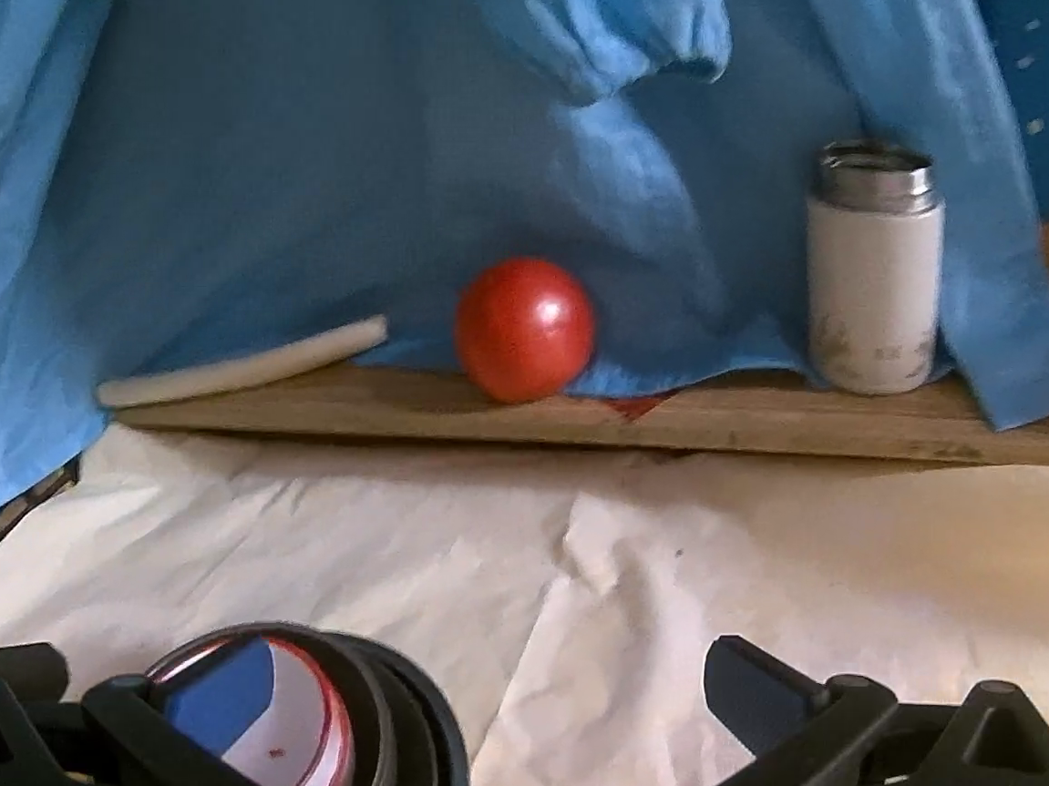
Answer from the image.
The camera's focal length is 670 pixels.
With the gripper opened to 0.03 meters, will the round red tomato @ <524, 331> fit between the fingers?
No.
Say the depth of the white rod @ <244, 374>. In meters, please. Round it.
0.42 meters.
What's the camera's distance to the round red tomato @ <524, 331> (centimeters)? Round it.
31 centimeters.
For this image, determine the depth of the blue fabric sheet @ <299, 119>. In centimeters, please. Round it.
34 centimeters.
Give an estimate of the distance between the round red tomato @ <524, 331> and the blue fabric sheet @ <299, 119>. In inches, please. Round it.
8 inches.
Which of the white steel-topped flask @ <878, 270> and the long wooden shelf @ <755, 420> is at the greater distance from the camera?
The long wooden shelf.
